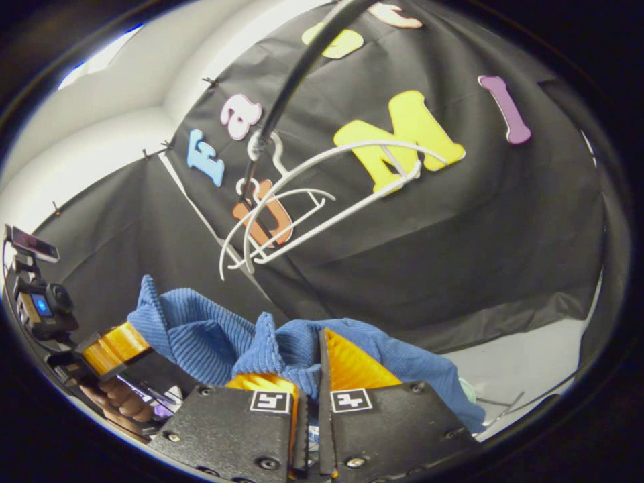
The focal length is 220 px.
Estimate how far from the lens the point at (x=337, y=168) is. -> Roughly 0.685 meters.
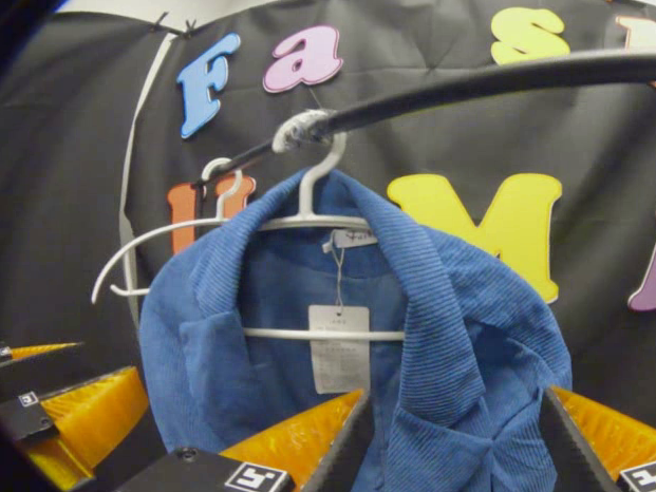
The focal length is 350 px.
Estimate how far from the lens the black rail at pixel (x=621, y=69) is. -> Roughly 0.068 meters.
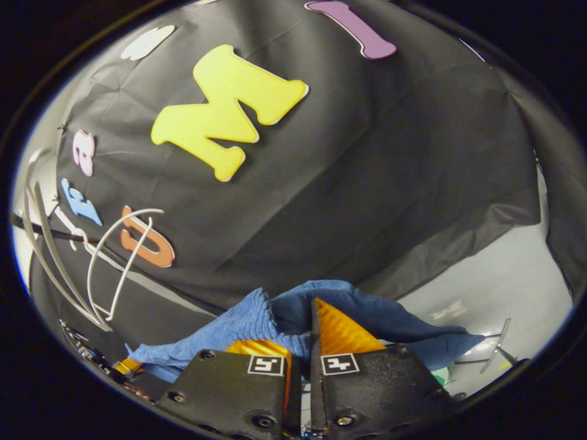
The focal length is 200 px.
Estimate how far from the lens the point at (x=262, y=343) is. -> Roughly 0.087 meters.
